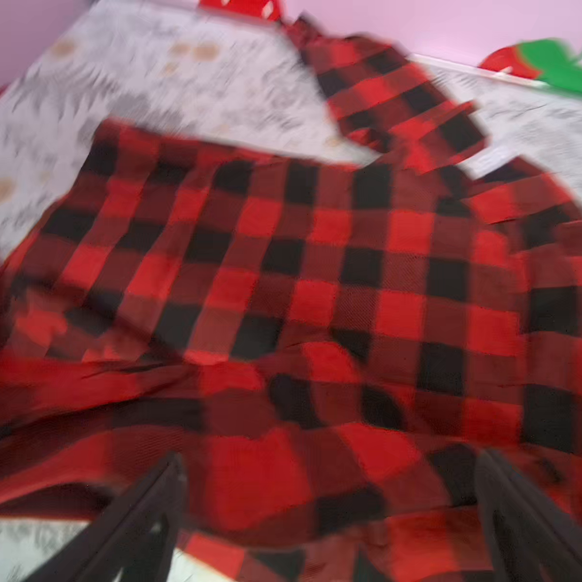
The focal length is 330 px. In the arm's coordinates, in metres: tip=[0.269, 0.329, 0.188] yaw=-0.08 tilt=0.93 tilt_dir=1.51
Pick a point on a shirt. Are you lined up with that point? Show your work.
Shirt: pixel (326, 277)
Going straight down, the gripper lands at: (333, 461)
Offset right in the image ≈ -0.006 m
Offset up in the image ≈ 0.149 m
Image right, in the arm's axes = (cos(yaw), sin(yaw)) = (cos(-0.08), sin(-0.08)) = (0.997, -0.080)
Image up, in the arm's axes = (-sin(yaw), cos(yaw)) = (0.080, 0.997)
Move = offset right × image right + offset up × image up = -0.006 × (0.997, -0.080) + 0.149 × (0.080, 0.997) = (0.006, 0.149) m
Target = tip + move = (0.269, 0.329) + (0.006, 0.149) = (0.275, 0.478) m
Distance to move = √(0.006² + 0.149²) = 0.149 m
Lined up (within 0.02 m)? 0.149 ≥ 0.02, so no
